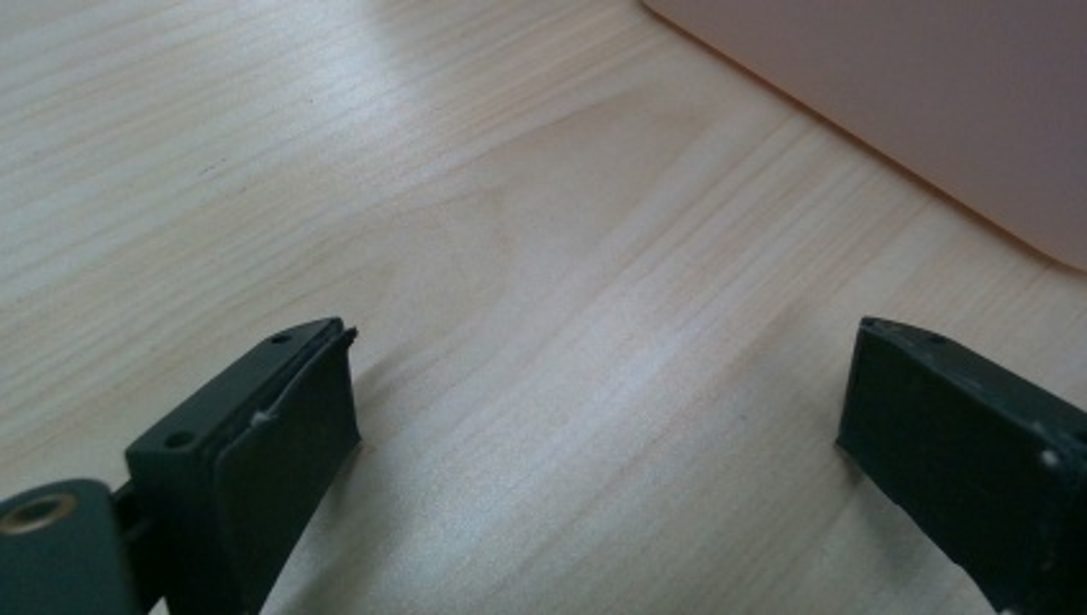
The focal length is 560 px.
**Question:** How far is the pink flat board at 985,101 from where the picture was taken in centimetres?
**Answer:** 9.9 cm

